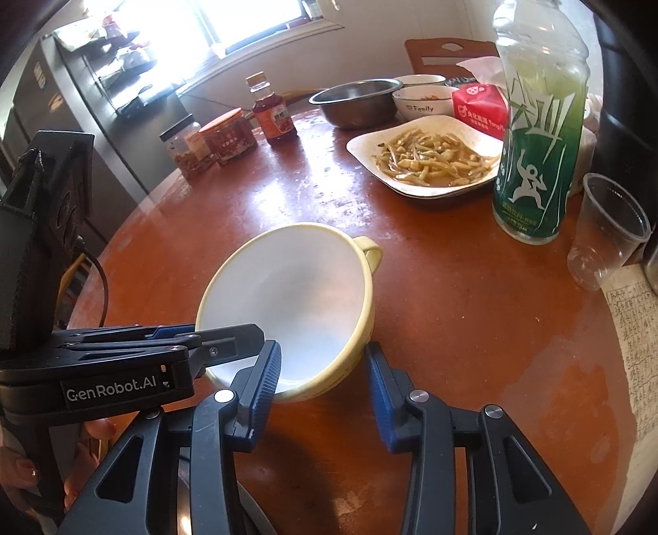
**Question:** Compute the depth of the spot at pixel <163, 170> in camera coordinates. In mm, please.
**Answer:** 919 mm

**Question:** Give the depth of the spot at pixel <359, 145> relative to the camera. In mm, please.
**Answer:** 266 mm

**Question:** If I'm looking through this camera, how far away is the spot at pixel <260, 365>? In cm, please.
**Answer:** 9.7 cm

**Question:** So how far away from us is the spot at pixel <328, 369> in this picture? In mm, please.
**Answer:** 104 mm

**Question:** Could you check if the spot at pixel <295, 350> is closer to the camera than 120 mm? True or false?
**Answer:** false

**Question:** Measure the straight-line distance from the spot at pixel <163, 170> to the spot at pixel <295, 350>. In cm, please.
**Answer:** 119.1 cm

